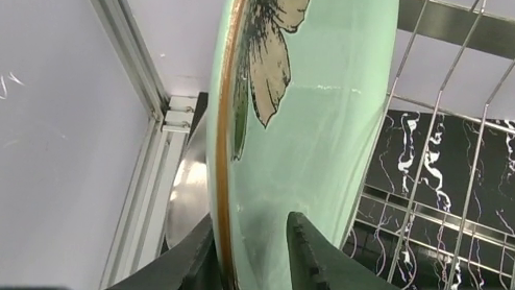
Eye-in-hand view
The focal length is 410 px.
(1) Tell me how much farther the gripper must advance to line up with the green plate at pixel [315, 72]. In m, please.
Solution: approximately 0.054 metres
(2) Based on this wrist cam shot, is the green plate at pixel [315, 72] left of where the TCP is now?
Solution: no
